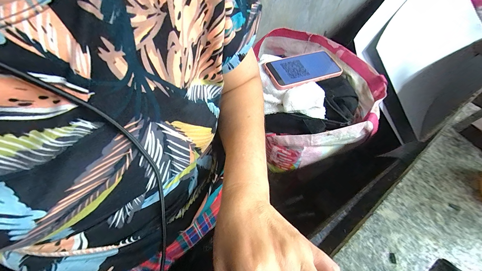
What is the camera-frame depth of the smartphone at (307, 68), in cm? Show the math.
Edges: (269, 78), (335, 61)
Physical span parallel to the image plane ~ 14.7 cm
Span in pixels = sqrt((335 - 269)**2 + (78 - 61)**2) = 68 px
Focal length ~ 200 px
Depth = focal length * physical span / span in pixels = 200 * 14.7 / 68 = 43.2 cm
